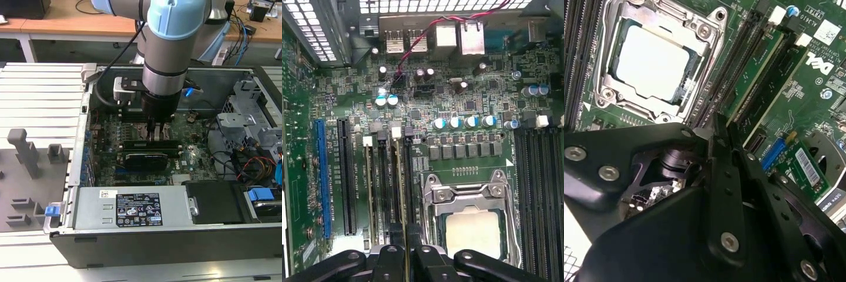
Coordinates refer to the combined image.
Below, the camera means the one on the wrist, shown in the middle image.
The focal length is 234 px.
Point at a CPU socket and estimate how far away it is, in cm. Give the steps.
Pixel: (470, 229)
Edge pixels: (422, 224), (514, 217)
Size in pixels = √((514 − 422)² + (224 − 217)²) = 92 px
Real size ≈ 7.6 cm
Distance from the camera = focal length × real size / size in pixels = 234 × 7.6 / 92 = 19.3 cm
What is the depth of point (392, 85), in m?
0.19
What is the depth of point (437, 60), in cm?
18.9
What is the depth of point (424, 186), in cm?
18.8
